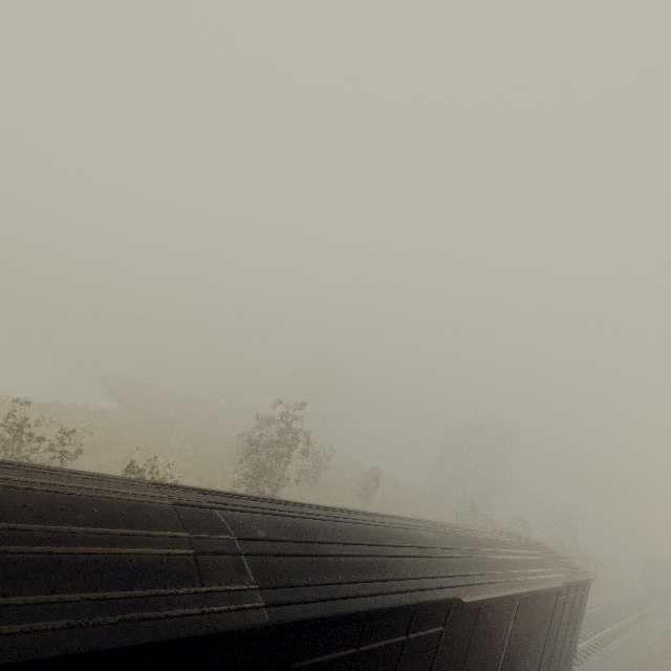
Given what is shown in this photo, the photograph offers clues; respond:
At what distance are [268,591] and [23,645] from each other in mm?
2482

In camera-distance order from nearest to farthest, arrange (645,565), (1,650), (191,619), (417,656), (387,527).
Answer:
(1,650) → (191,619) → (417,656) → (387,527) → (645,565)

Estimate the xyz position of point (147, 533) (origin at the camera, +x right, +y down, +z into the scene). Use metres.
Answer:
(-2.31, 2.42, 4.11)

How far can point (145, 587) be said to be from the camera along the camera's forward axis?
3.47m

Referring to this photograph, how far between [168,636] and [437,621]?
548 cm

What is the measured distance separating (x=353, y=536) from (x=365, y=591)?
5.19 feet

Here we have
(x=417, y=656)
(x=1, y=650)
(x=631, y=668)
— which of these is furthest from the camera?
(x=631, y=668)

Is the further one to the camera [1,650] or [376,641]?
[376,641]

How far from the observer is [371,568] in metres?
6.02

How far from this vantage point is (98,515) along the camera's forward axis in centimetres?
407

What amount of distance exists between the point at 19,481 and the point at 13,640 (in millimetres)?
2257

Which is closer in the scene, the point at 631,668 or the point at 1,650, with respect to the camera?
the point at 1,650

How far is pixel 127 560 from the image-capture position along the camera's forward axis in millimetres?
3652

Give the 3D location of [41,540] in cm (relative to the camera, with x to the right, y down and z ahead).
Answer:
(-295, 206, 337)

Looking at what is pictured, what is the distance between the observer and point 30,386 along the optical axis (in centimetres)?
2722

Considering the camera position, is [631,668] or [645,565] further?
[645,565]

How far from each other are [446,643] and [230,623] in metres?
5.52

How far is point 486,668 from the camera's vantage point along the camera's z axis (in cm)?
817

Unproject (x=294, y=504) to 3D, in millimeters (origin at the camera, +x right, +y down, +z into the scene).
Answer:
(-941, 3846, 7621)

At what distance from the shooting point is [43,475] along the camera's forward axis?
4.64m

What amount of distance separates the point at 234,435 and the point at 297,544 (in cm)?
3304

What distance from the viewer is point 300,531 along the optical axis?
19.9 ft
